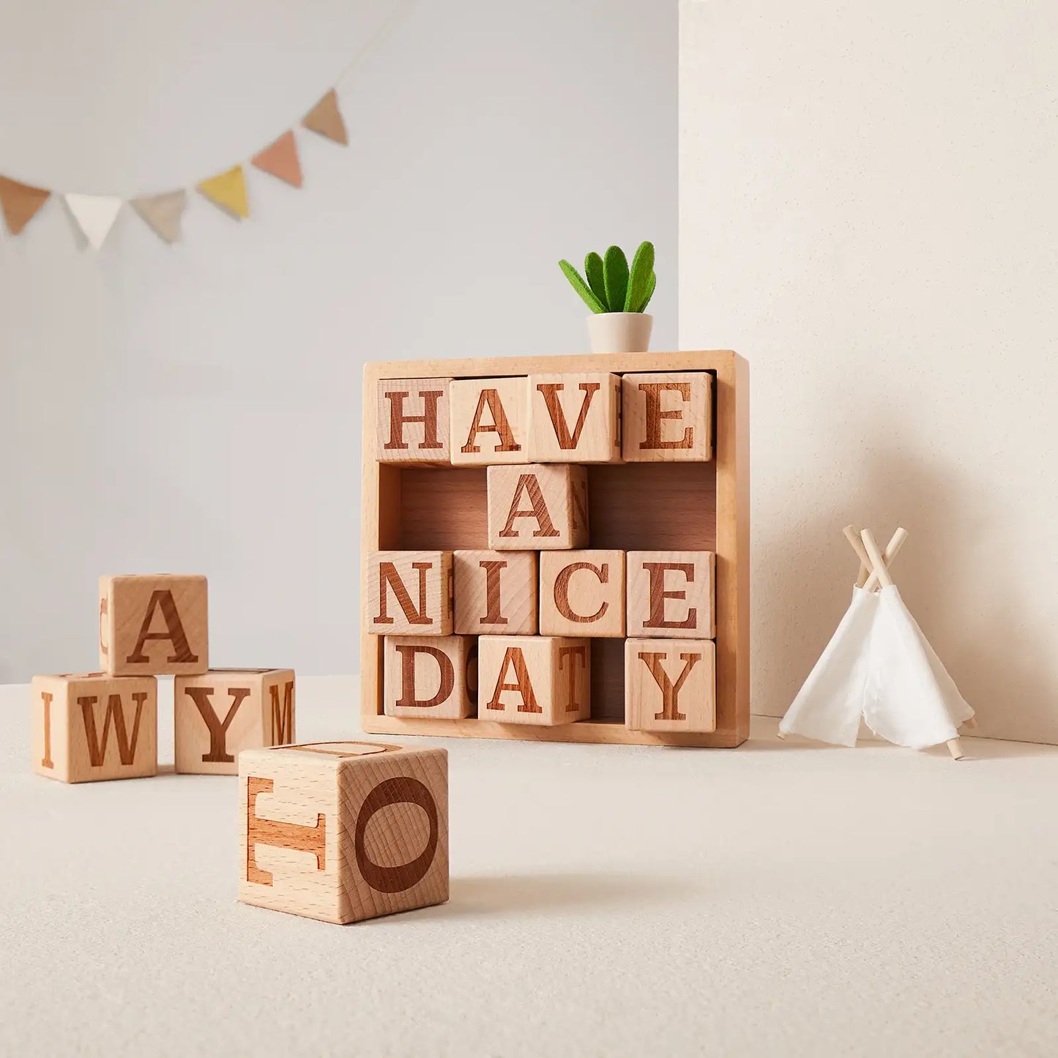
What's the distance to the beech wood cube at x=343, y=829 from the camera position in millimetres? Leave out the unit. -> 558
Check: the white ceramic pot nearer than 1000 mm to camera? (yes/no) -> Yes.
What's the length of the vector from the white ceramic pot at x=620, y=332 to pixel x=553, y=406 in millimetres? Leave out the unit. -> 55
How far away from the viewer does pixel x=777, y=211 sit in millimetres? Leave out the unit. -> 913
